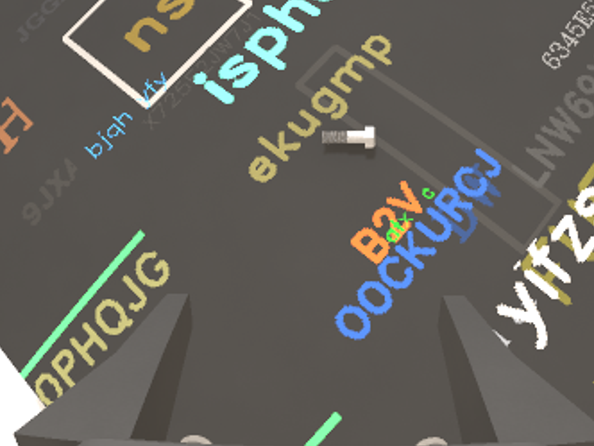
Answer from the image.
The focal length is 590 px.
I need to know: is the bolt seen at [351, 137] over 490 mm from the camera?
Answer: no
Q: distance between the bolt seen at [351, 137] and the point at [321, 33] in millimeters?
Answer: Just about 56 mm.
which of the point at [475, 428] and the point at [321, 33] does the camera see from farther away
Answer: Looks like the point at [321, 33].
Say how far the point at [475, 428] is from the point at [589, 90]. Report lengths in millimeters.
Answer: It comes to 170 mm.
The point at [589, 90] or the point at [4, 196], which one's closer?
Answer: The point at [589, 90] is closer.
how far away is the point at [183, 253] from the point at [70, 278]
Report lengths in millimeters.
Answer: Just about 51 mm.
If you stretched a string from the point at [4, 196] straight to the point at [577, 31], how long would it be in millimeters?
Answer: Close to 266 mm.
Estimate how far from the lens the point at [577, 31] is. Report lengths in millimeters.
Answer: Approximately 225 mm.
